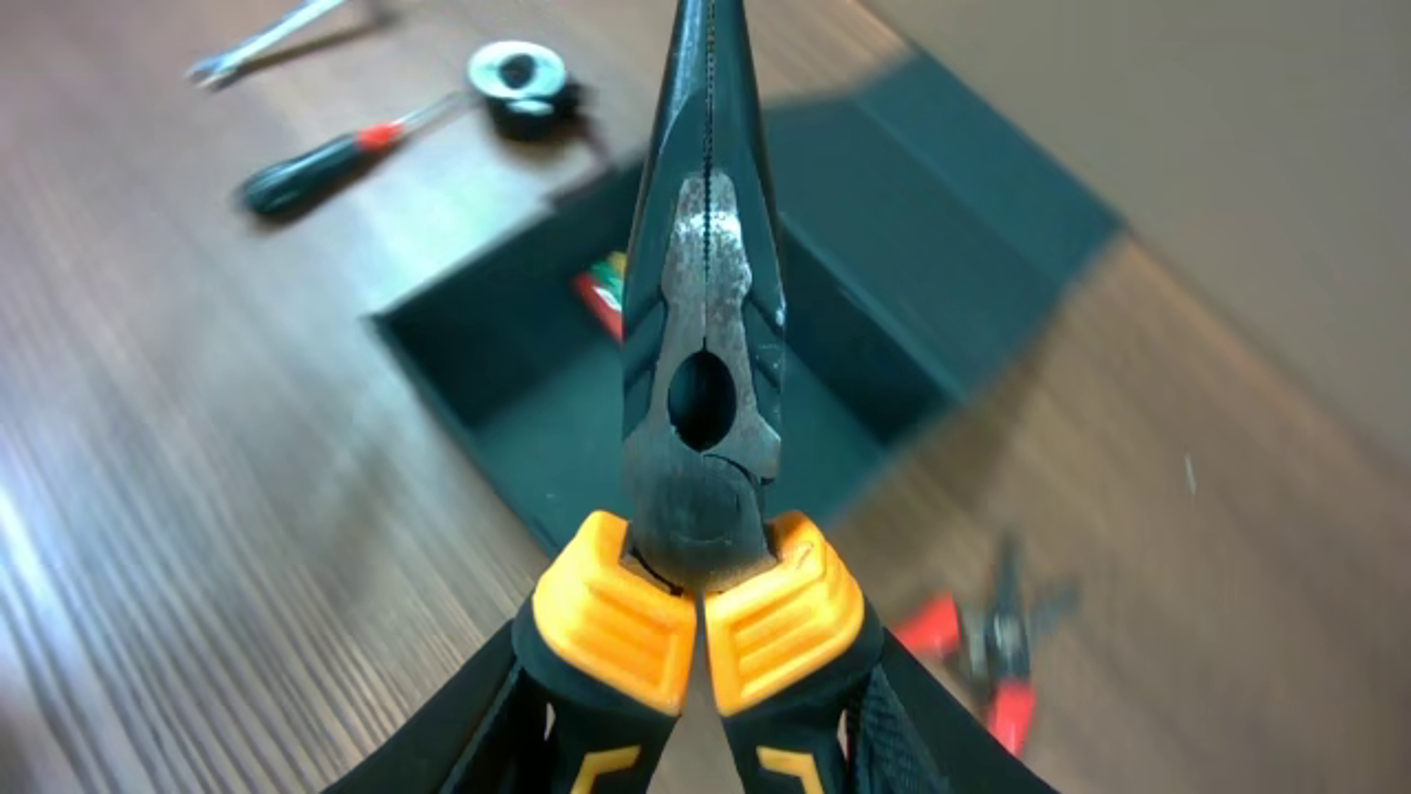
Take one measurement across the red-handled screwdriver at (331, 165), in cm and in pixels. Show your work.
Physical size: about 14.5 cm
Endpoints: (247, 208), (466, 99)
Apparent size = sqrt((466 - 247)^2 + (208 - 99)^2) = 245 px
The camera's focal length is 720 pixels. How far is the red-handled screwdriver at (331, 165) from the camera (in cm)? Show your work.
Depth = focal length * physical size / apparent size = 720 * 14.5 / 245 = 42.6 cm
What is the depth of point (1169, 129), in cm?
42.1
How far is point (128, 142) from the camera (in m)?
0.413
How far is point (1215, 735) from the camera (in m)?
0.362
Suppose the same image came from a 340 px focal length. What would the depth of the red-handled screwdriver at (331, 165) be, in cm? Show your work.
Depth = focal length * physical size / apparent size = 340 * 14.5 / 245 = 20.1 cm
